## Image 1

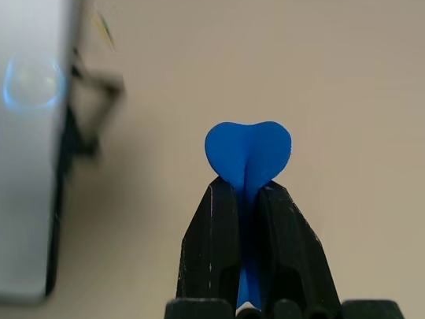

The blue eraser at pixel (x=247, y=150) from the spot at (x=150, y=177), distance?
13.6 cm
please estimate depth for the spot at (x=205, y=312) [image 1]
6.3 cm
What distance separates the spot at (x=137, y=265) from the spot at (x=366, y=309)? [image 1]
17.5 cm
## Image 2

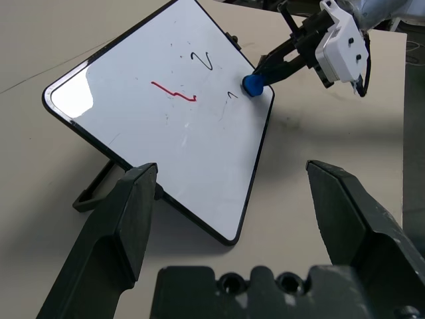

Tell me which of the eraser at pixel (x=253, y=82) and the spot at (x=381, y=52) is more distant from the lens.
the spot at (x=381, y=52)
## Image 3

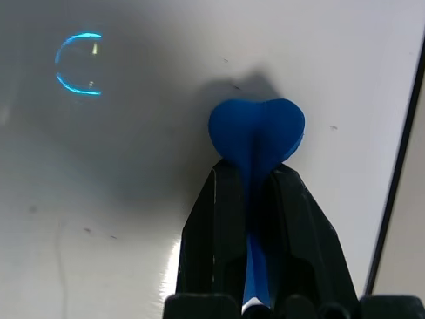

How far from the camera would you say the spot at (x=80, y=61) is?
10.8 cm
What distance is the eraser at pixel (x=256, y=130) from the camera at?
11.4 cm
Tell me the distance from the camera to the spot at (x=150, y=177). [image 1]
23.6 cm
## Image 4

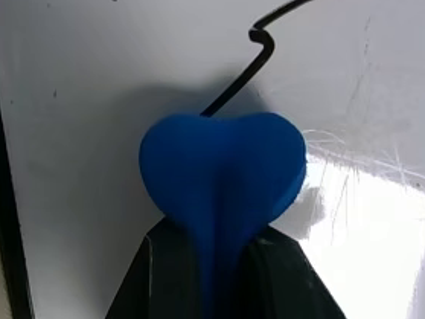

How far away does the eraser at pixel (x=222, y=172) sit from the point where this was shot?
11.5 cm
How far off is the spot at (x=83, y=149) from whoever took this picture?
12.8 cm
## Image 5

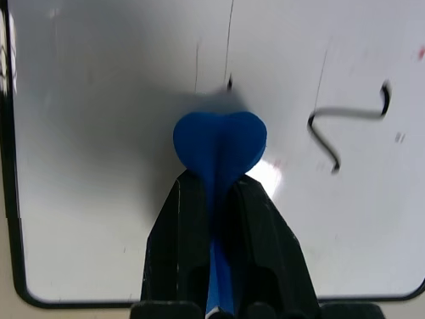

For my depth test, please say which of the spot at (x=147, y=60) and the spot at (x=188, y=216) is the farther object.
the spot at (x=147, y=60)
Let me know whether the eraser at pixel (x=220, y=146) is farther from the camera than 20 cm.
no
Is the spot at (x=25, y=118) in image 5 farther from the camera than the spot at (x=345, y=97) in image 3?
no
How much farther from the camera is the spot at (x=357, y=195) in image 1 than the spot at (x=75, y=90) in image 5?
14.4 cm
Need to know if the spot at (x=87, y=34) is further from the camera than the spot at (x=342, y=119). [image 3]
no
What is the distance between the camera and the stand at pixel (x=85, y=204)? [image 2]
26.7 cm
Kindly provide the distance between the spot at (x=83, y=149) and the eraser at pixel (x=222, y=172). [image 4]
3.3 cm
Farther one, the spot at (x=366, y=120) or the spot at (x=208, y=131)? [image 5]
the spot at (x=366, y=120)
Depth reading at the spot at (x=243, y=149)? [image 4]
11.5 cm
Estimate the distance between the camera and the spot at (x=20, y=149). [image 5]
11.8 cm
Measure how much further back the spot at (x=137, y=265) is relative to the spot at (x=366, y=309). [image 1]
14.8 cm
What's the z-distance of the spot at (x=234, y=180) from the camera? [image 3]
10.5 cm
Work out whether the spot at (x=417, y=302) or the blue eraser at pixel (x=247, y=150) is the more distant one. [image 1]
the spot at (x=417, y=302)
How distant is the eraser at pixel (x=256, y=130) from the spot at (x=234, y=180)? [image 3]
2.0 cm
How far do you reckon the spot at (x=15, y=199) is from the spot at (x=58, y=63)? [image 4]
3.0 cm
